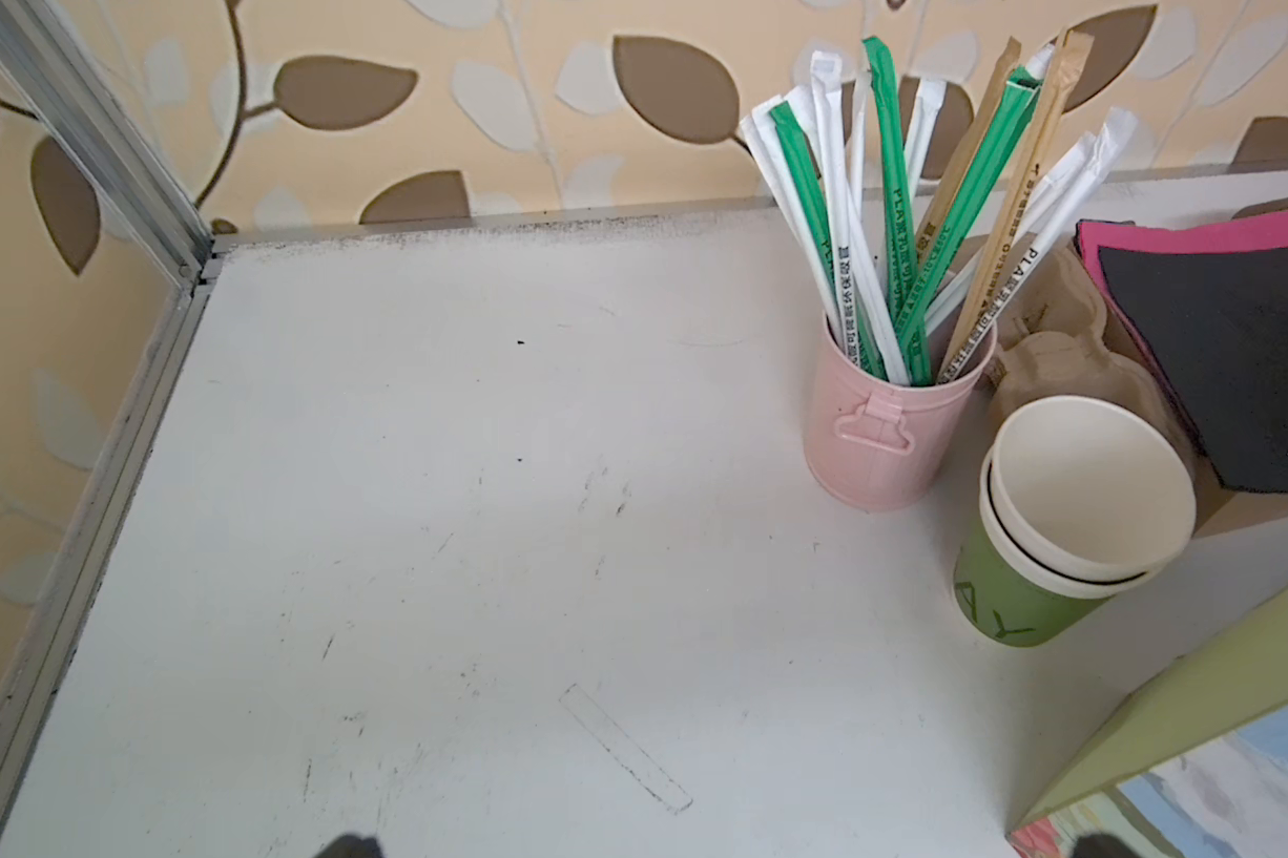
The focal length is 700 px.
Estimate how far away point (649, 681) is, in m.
0.397
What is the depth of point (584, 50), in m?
0.528
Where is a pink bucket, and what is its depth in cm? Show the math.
Position in the image: (876, 431)
Edge pixels: (807, 415), (957, 422)
Size in the image = √((957 - 807)² + (422 - 415)²) = 150 px
True size ≈ 8.6 cm
Distance from the camera = focal length × true size / size in the image = 700 × 8.6 / 150 = 40.1 cm
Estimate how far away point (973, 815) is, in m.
0.362
